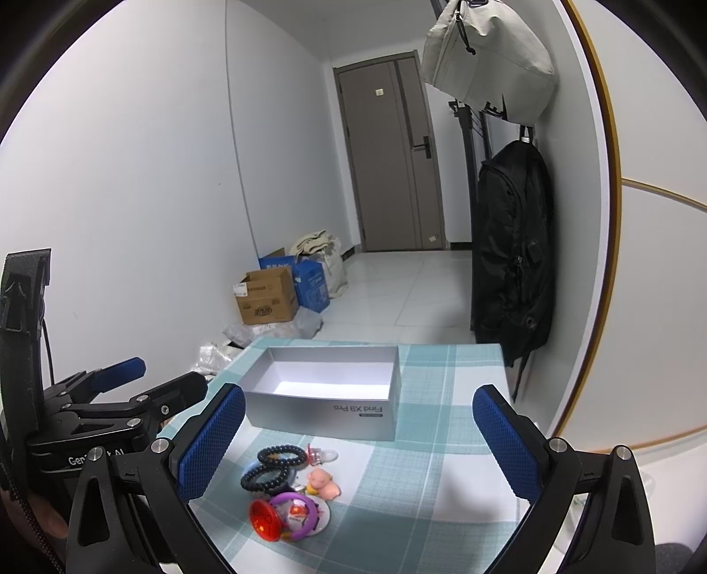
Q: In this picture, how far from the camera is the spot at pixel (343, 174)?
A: about 240.1 cm
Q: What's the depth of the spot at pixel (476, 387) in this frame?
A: about 30.8 cm
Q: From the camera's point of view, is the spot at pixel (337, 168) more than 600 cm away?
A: no
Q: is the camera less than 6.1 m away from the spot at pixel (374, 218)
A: yes
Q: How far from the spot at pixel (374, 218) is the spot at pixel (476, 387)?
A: about 244.9 cm
